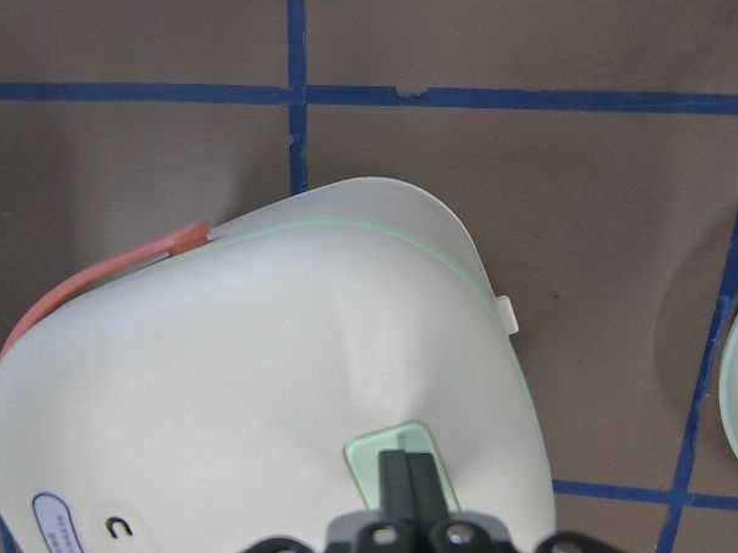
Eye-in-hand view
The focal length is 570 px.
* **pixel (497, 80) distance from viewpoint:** 11.7 inches
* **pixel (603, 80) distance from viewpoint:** 11.5 inches
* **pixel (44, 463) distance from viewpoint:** 6.9 inches
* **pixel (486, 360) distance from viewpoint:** 6.5 inches
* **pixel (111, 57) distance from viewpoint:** 12.6 inches
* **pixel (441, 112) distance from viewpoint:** 12.1 inches
